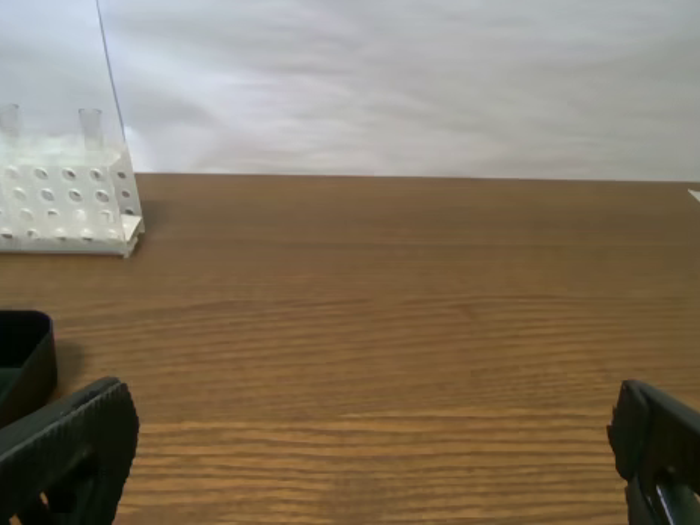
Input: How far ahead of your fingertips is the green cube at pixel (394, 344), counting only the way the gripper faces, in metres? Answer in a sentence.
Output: I'd need a view that shows the green cube, and this one doesn't.
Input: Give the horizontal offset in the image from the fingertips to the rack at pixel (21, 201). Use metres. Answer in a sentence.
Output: To be in line with the rack at pixel (21, 201), the fingertips should slide 0.304 meters left.
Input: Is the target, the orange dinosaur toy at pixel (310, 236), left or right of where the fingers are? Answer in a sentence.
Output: I don't see an orange dinosaur toy.
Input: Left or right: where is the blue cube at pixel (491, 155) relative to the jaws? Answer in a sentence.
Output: The camera can't see the blue cube from here.
